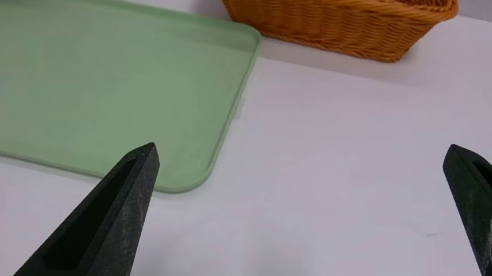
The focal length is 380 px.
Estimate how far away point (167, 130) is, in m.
0.36
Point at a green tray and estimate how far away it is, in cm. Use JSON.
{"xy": [53, 76], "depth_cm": 39.6}
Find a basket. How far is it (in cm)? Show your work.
Pixel: (317, 16)
Endpoints: (228, 12), (457, 12)
Span in the image = 457 - 228 = 229 px
Actual span: about 25.8 cm
Distance = focal length * actual span / span in the image = 380 * 25.8 / 229 = 42.8 cm
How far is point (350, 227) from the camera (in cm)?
31.6
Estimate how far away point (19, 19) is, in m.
0.45
